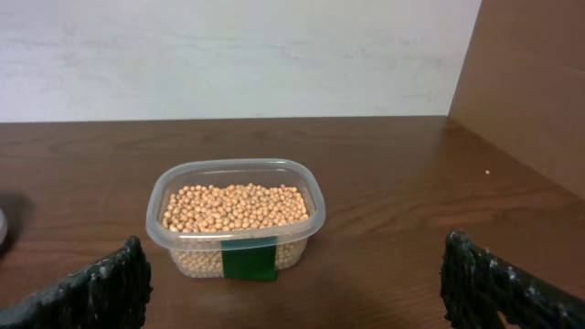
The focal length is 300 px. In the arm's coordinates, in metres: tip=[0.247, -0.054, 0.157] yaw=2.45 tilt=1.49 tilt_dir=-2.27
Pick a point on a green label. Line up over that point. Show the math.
Green label: at (249, 261)
Going straight down, the gripper lands: below the image
Gap right in the image ~ -0.031 m
Gap up in the image ~ 0.119 m
Image right, in the arm's axes = (cos(yaw), sin(yaw)) = (cos(2.45), sin(2.45)) = (-0.770, 0.638)
Image up, in the arm's axes = (-sin(yaw), cos(yaw)) = (-0.638, -0.770)
Move = gap right * image right + gap up * image up = -0.031 * (-0.770, 0.638) + 0.119 * (-0.638, -0.770) = (-0.052, -0.111) m
New position = tip + move = (0.247, -0.054) + (-0.052, -0.111) = (0.195, -0.165) m
Length of the move = sqrt((-0.052)**2 + (-0.111)**2) = 0.123 m
Already lined up (within 0.02 m)? 0.123 >= 0.02, so no
